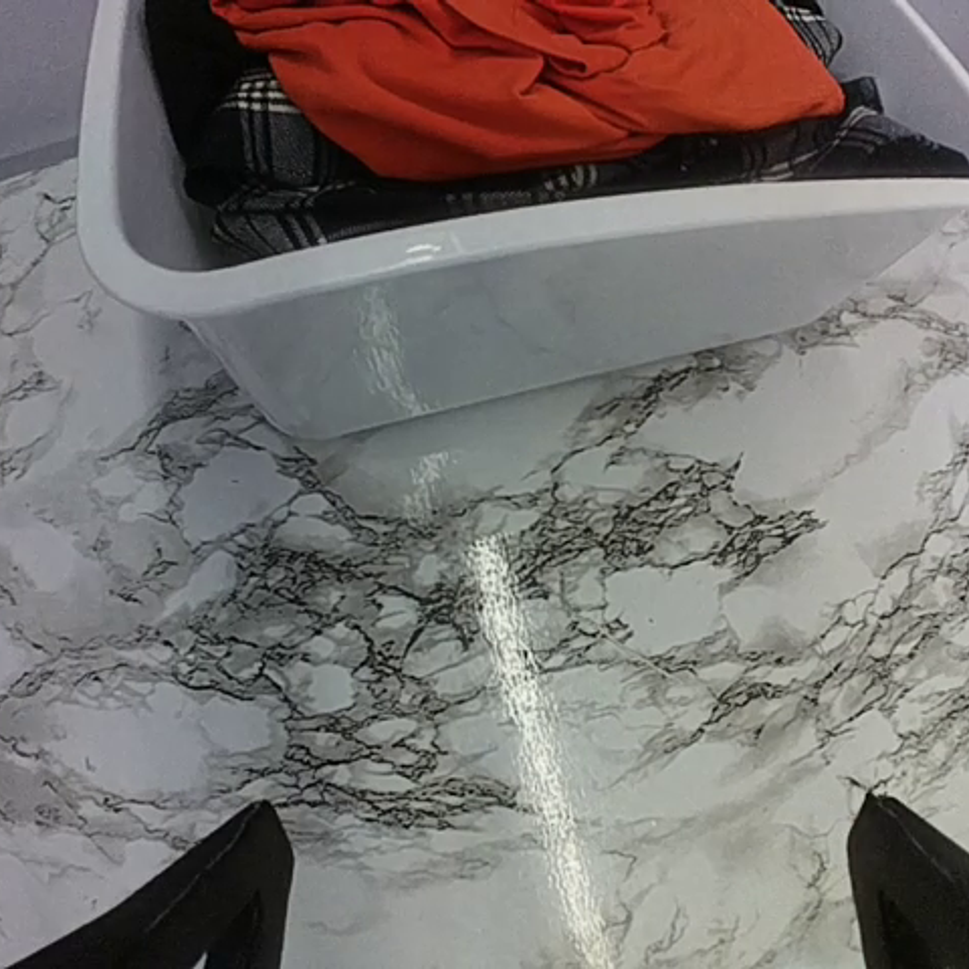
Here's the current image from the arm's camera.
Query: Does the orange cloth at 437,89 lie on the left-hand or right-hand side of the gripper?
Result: left
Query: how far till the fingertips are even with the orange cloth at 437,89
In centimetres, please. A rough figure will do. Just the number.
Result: 15
